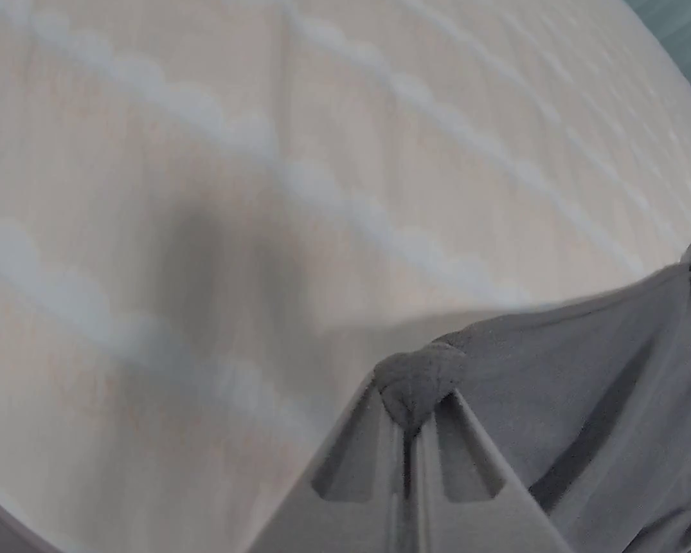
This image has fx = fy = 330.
Query: Is the spot at pixel 303,35 more than 3 in from where the picture was taken?
Result: yes
Query: I'd like to know the distance between the spot at pixel 639,62 and the spot at pixel 441,69.
Result: 23.3 in
Query: In this image, is the spot at pixel 308,19 over 3 in away from the camera?
Result: yes
